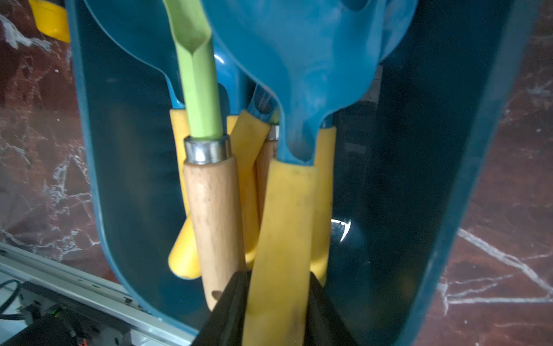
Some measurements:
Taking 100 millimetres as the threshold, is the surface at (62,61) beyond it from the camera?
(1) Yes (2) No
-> 1
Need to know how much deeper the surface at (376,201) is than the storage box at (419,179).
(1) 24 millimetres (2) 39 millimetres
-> 2
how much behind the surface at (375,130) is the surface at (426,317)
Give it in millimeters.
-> 21 millimetres
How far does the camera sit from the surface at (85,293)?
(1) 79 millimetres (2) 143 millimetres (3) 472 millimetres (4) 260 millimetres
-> 4
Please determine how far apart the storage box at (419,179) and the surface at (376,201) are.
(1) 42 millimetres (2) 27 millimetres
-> 1
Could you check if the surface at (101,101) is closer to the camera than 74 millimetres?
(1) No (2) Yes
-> 1
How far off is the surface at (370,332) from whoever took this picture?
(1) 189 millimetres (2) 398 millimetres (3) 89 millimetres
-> 3
